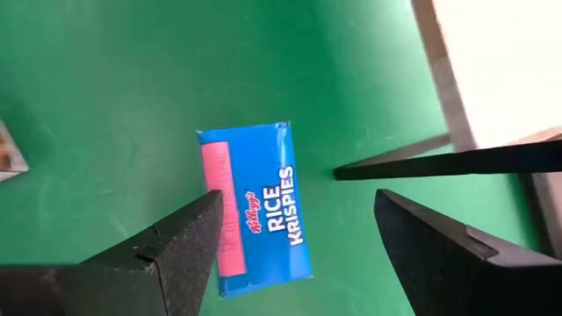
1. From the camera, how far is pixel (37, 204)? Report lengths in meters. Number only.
0.204
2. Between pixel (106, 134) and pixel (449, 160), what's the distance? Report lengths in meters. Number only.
0.230
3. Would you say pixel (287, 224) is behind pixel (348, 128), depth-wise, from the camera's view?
No.
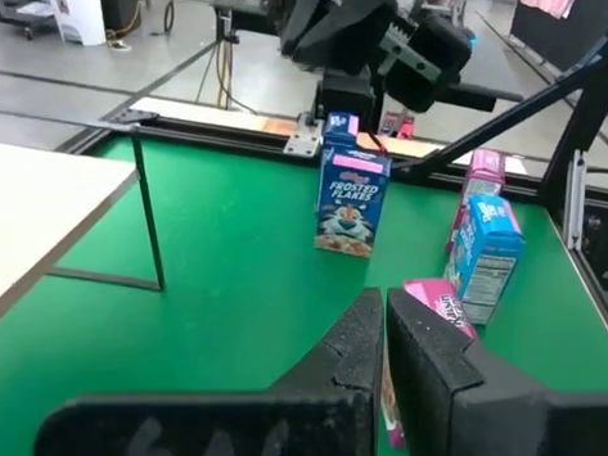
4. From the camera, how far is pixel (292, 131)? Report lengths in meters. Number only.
0.768
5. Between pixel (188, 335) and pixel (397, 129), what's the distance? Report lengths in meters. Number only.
1.666
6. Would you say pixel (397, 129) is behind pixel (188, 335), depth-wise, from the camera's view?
Yes.
